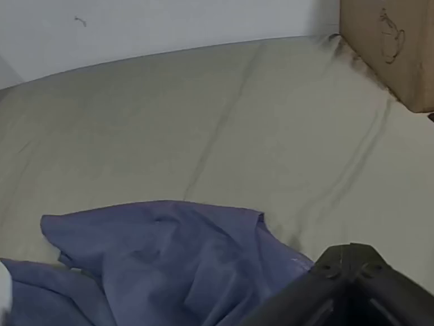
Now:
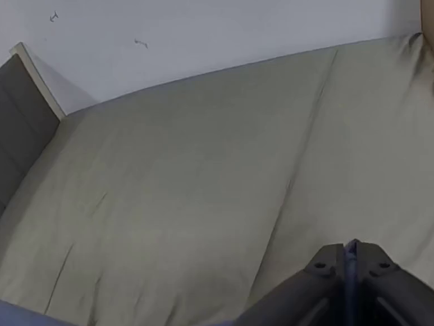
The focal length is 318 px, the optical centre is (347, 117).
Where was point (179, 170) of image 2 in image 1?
[110, 119]
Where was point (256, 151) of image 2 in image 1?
[189, 102]
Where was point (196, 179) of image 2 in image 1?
[128, 123]
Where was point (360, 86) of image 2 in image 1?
[285, 63]
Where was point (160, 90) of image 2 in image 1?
[90, 70]
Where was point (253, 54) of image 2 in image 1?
[184, 44]
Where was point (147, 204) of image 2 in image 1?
[74, 145]
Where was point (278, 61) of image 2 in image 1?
[208, 49]
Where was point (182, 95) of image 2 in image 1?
[113, 72]
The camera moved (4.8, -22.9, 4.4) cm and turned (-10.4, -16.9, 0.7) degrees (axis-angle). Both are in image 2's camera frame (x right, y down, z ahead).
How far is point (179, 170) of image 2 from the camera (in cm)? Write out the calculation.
In image 1: (110, 119)
Lens distortion: too large to triangulate
Depth ≈ 65.9 cm
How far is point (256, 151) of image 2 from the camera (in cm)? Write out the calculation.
In image 1: (189, 102)
Lens distortion: too large to triangulate
Depth ≈ 66.8 cm
